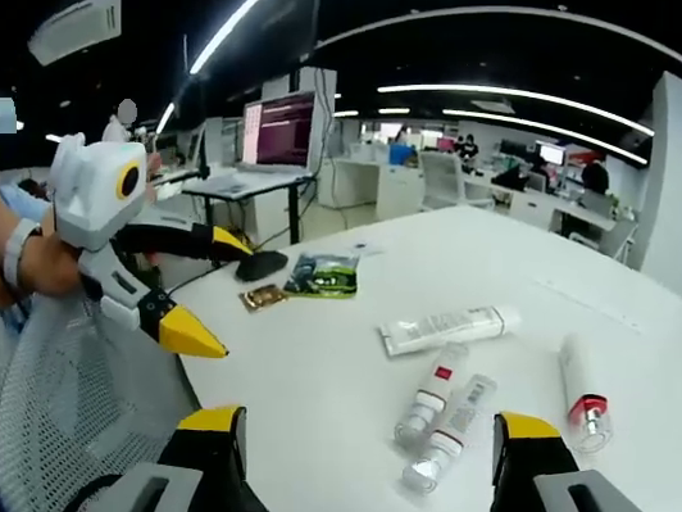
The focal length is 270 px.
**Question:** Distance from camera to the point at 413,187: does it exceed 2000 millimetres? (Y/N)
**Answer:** Y

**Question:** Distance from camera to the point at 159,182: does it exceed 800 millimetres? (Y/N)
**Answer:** Y

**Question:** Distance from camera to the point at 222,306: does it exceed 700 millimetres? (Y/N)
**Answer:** N

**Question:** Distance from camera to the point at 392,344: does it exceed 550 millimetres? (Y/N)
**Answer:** N

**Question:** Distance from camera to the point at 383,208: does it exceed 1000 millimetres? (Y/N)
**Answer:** Y

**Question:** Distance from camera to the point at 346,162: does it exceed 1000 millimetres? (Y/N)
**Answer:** Y

